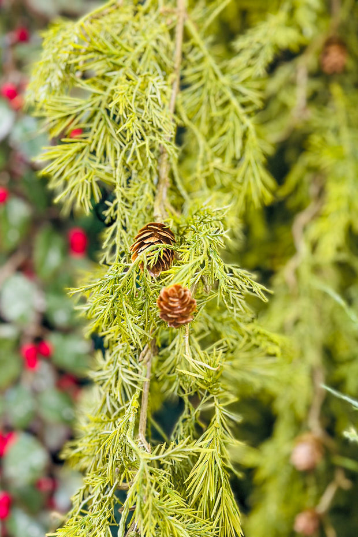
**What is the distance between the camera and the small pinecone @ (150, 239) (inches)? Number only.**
13.0

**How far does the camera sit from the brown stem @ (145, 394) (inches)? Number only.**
13.5

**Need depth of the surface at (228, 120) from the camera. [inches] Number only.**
16.8

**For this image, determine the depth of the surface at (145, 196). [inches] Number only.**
14.6

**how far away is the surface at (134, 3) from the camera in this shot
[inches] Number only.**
16.8

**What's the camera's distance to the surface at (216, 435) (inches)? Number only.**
13.1

